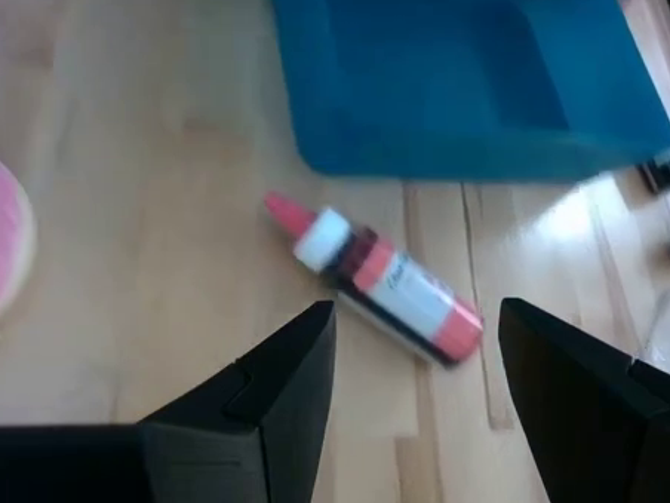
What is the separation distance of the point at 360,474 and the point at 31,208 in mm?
172

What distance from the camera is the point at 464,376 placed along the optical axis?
9.79 inches

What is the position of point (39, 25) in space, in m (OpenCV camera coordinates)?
(-0.130, -0.100, 0.225)

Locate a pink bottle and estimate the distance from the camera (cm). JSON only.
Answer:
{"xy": [378, 284], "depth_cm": 21.2}

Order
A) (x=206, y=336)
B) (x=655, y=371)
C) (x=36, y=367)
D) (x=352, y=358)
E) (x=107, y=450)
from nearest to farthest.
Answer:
(x=107, y=450), (x=655, y=371), (x=36, y=367), (x=206, y=336), (x=352, y=358)

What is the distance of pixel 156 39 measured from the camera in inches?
9.69

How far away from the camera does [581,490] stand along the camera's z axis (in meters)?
0.070

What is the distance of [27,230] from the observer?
0.588 ft

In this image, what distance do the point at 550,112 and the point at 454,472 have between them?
0.906 feet

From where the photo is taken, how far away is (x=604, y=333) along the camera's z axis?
303 mm

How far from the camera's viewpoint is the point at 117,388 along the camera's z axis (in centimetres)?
18.8

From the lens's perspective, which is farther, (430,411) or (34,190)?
(430,411)

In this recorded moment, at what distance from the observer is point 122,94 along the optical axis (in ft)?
0.752

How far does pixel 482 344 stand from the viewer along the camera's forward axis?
0.261 metres

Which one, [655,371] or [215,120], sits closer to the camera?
[655,371]

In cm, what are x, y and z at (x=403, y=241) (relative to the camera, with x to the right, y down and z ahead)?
(3.8, -0.6, 26.4)

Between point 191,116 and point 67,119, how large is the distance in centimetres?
5.2

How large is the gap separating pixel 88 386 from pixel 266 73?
0.574 ft
